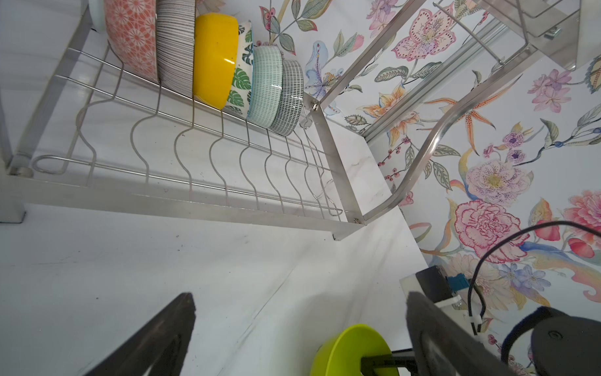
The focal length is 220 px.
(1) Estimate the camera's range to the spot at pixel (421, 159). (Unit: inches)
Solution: Along the camera's viewing axis, the spot at pixel (421, 159) is 11.7 in out.
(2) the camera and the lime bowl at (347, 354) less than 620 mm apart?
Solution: yes
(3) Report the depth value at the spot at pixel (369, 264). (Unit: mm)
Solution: The spot at pixel (369, 264) has a depth from the camera of 422 mm.
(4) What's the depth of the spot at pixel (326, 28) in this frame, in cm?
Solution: The spot at pixel (326, 28) lies at roughly 49.1 cm from the camera.
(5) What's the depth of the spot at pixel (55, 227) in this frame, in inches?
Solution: The estimated depth of the spot at pixel (55, 227) from the camera is 7.0 in.
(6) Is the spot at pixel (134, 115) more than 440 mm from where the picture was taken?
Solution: no
